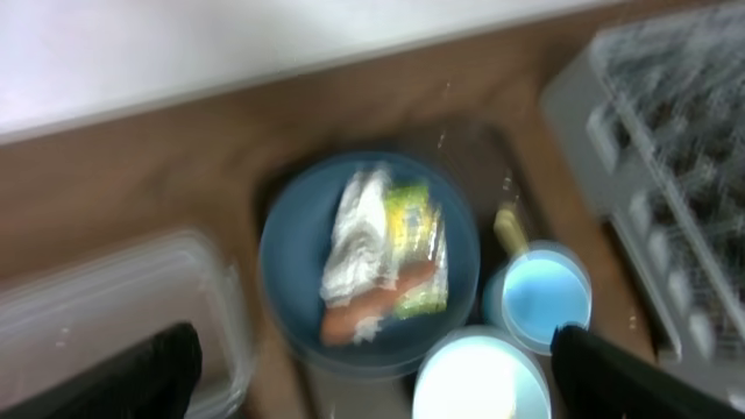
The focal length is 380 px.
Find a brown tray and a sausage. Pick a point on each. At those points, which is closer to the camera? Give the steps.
Brown tray: pixel (461, 146), depth ≈ 44.5 cm
Sausage: pixel (370, 304), depth ≈ 35.4 cm
Comparison: 35.4 < 44.5
Answer: sausage
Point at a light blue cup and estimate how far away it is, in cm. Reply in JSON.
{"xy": [539, 291], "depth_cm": 34.7}
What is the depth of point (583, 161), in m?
0.420
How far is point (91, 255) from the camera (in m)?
0.384
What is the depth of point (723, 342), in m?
0.327
